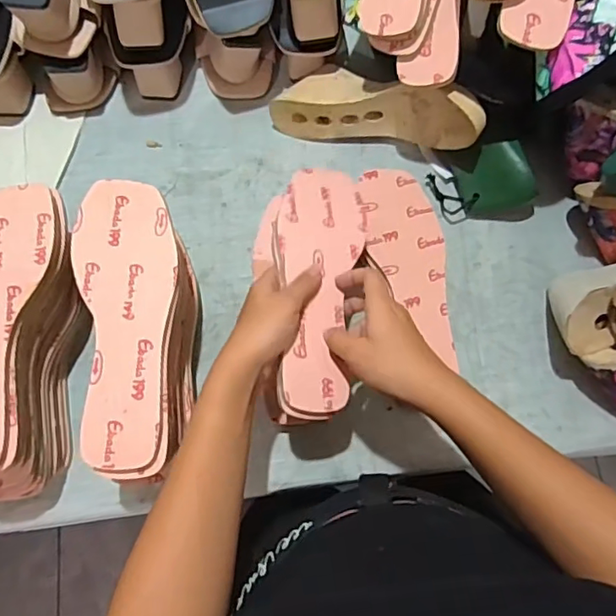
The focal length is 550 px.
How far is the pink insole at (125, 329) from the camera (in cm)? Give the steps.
Opposite edges: (125, 180), (125, 481)
True size ≈ 24.7 cm
Apparent size = 481 − 180 = 301 px
Distance from the camera = focal length × true size / apparent size = 550 × 24.7 / 301 = 45.1 cm
